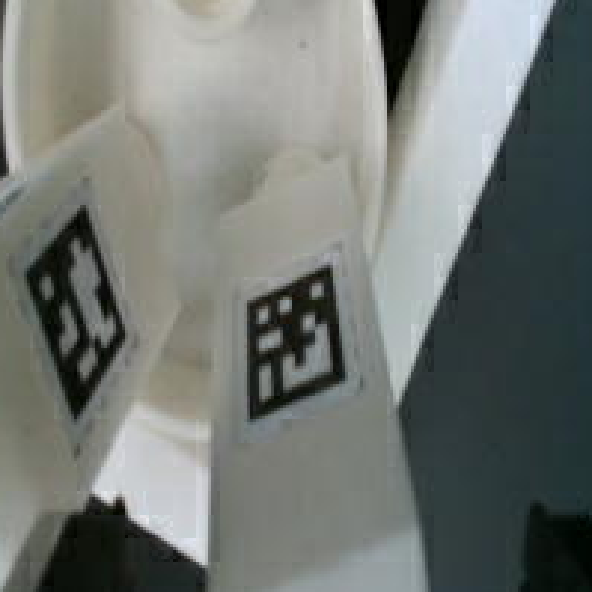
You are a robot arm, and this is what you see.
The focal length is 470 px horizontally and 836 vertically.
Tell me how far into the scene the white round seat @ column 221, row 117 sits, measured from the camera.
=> approximately 5.8 in
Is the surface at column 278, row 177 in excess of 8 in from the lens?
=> no
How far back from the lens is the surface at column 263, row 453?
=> approximately 3.5 in
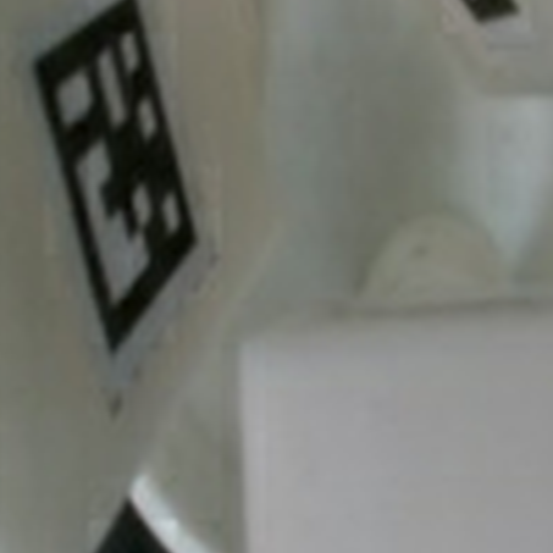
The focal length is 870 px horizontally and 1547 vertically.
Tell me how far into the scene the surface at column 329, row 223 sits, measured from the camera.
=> approximately 6.3 in
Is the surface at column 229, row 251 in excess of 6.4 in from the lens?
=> no
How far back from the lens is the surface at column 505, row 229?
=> approximately 6.1 in
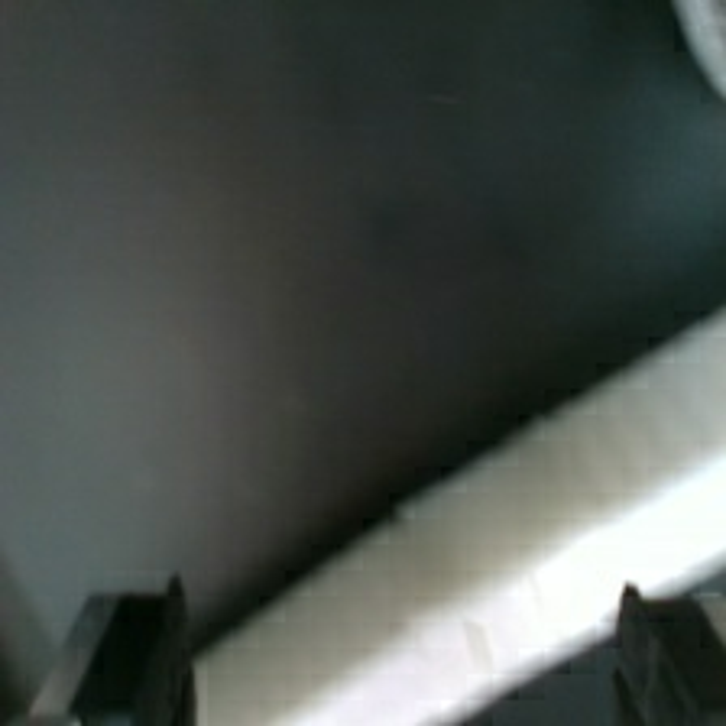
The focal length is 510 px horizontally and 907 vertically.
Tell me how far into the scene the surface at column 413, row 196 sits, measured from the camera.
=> approximately 5.5 in
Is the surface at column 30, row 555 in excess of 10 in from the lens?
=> no
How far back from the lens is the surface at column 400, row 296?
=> approximately 5.8 in
